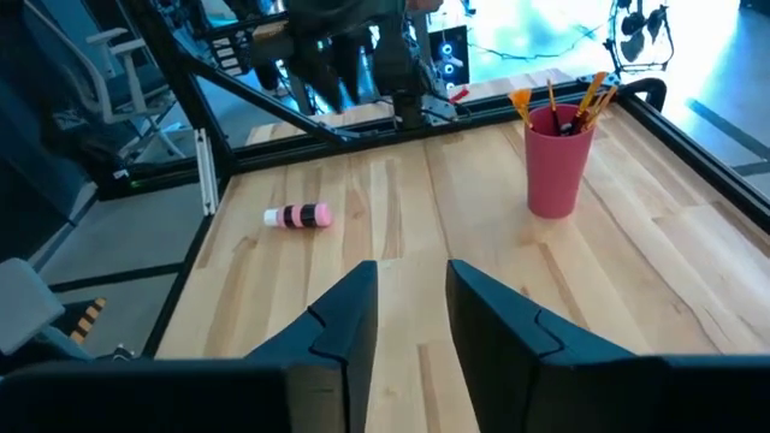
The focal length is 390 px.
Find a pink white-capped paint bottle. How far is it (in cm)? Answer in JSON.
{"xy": [308, 215], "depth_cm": 57.4}
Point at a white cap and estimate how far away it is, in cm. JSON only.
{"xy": [271, 214], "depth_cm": 59.6}
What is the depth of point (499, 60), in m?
2.957
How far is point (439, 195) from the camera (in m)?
0.595
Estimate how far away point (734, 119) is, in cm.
193.4
